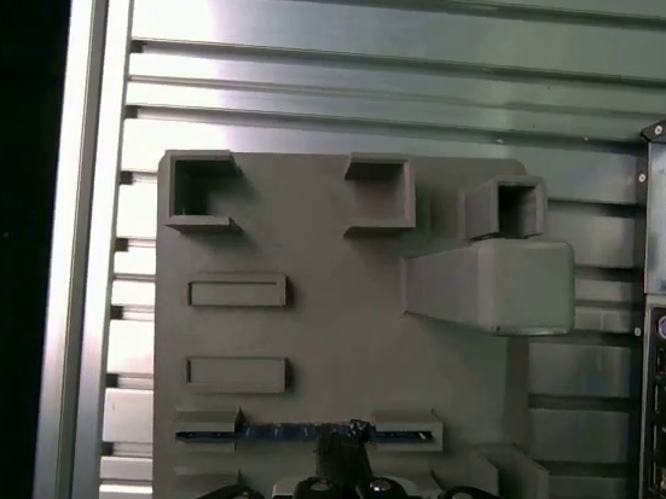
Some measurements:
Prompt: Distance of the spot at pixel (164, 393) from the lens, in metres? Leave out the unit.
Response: 0.264

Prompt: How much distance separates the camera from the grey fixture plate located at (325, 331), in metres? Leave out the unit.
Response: 0.274

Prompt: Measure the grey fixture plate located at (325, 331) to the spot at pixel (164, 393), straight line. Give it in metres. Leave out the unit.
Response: 0.098

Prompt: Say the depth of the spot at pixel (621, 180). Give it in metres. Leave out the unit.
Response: 0.302

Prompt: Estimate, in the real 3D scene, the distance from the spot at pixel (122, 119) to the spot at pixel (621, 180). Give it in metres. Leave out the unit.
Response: 0.305

